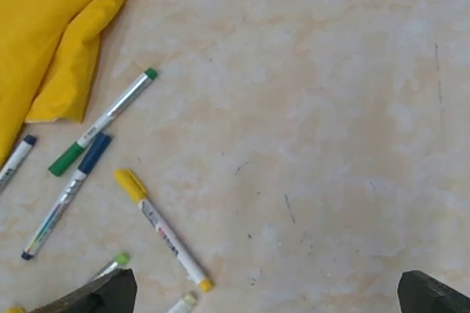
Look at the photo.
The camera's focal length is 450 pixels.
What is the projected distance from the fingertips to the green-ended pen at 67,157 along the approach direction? 0.235 m
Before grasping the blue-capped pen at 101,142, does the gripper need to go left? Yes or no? yes
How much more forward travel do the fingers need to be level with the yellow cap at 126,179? 0.200 m
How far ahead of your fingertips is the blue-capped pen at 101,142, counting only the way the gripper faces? 0.237 m
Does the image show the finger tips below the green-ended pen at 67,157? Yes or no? yes
